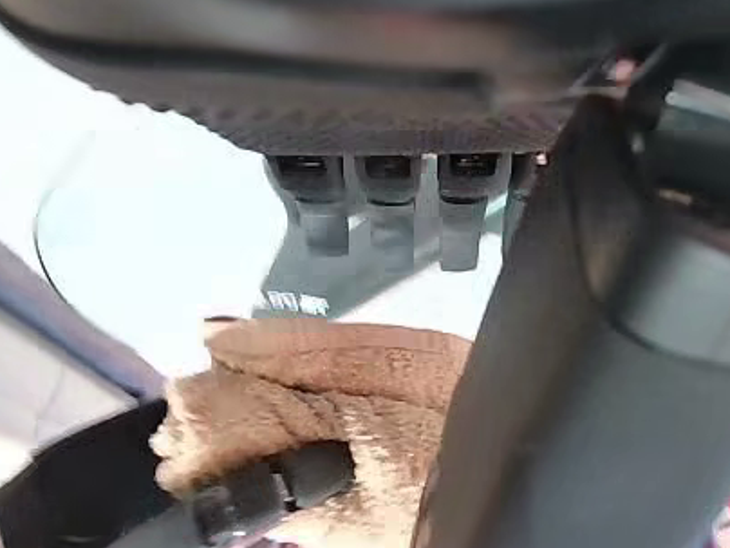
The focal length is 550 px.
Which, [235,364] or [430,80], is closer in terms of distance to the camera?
[430,80]

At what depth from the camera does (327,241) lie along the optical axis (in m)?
0.155

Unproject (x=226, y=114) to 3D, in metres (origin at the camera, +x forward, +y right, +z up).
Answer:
(0.077, -0.018, 0.021)

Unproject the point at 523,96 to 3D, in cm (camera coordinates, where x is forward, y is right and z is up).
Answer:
(6.6, 1.9, 2.1)

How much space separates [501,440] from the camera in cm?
6.9

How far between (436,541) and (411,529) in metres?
0.163

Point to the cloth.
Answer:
(322, 404)

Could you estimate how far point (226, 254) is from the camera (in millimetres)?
485

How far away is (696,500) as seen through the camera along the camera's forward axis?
62 millimetres

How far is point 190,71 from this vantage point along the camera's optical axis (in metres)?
0.066

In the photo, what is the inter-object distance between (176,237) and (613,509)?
454mm

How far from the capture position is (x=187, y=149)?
15.19 inches

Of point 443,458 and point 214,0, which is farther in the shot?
point 443,458

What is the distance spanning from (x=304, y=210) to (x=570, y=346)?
88 mm

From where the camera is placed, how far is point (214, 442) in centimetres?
22.4

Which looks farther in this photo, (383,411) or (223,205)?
(223,205)

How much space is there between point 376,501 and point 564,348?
0.641 feet

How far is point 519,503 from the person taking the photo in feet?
0.224
